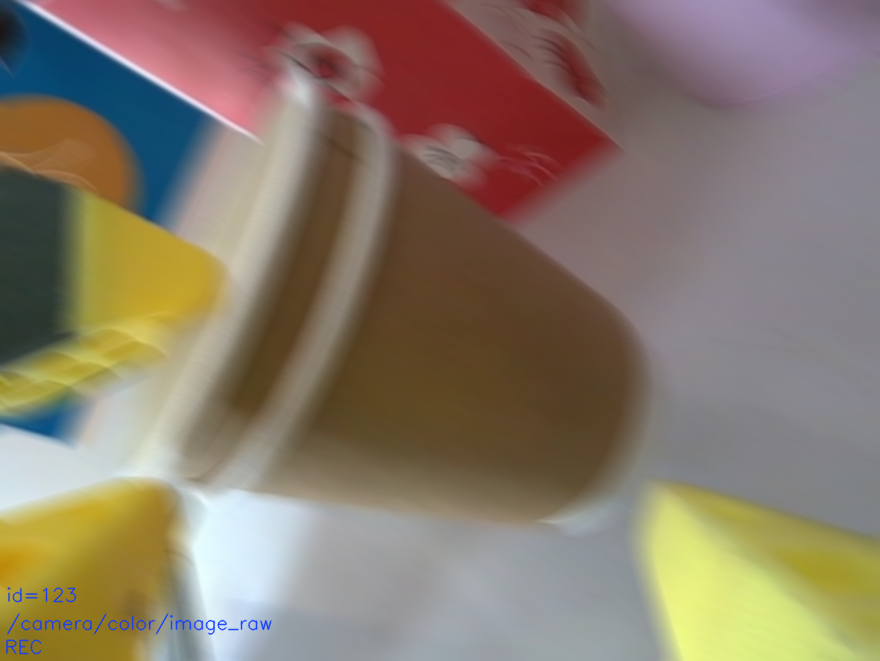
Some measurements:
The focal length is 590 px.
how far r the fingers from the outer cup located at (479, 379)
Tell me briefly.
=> Roughly 2.5 centimetres.
